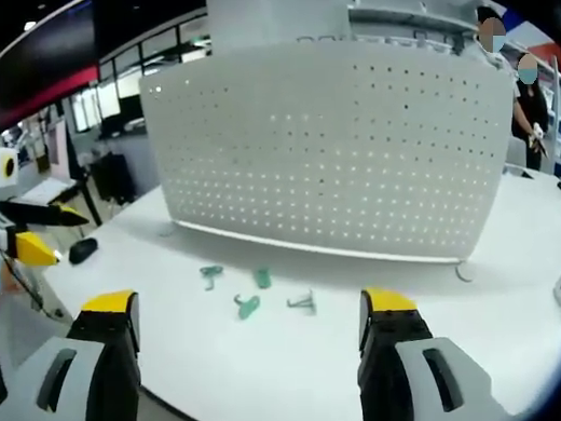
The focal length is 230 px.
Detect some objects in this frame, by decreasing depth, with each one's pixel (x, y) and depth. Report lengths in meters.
1. black office chair: [112, 178], 2.363 m
2. black computer mouse: [83, 248], 0.452 m
3. green plastic hook: [209, 273], 0.404 m
4. green plastic hook: [262, 277], 0.378 m
5. white pegboard: [336, 147], 0.326 m
6. green plastic hook: [309, 302], 0.322 m
7. green plastic hook: [246, 308], 0.315 m

